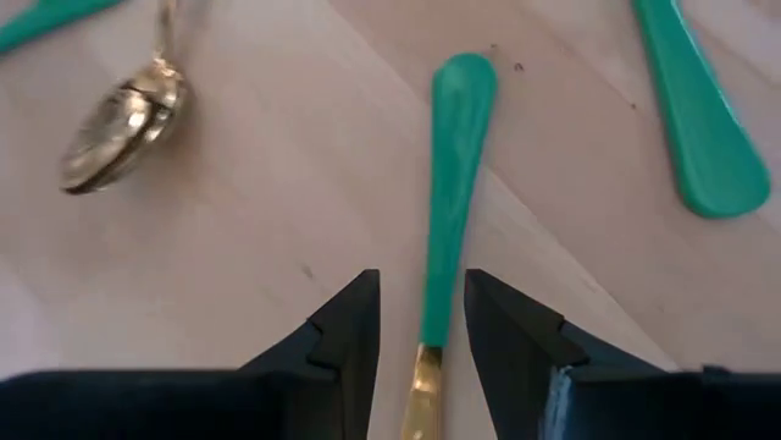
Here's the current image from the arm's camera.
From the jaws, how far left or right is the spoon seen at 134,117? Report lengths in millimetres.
left 111 millimetres
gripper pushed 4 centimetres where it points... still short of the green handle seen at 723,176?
nope
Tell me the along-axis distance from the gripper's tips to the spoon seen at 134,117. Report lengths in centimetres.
6.4 centimetres
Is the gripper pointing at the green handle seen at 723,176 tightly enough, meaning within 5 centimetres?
nope
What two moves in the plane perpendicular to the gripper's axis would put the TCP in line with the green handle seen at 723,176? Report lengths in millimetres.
right 89 millimetres, up 26 millimetres
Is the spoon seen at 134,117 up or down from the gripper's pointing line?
up
